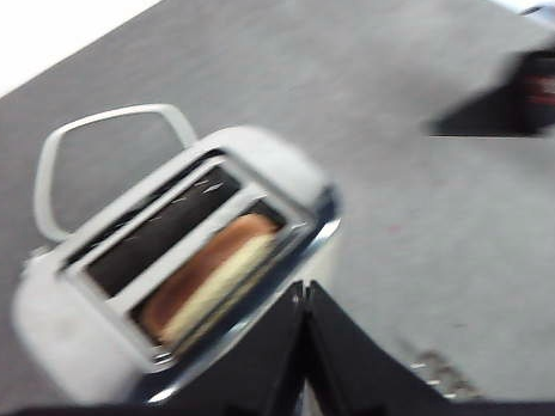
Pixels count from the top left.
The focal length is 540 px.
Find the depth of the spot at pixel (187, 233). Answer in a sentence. The range from the camera to the spot at pixel (187, 233) is 0.448 m.
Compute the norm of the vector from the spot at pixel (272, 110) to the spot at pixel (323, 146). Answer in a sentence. Going straight from the spot at pixel (272, 110) to the spot at pixel (323, 146) covers 0.093 m.
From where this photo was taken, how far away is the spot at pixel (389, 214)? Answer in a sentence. The spot at pixel (389, 214) is at a depth of 0.655 m.
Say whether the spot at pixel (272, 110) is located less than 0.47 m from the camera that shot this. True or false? false
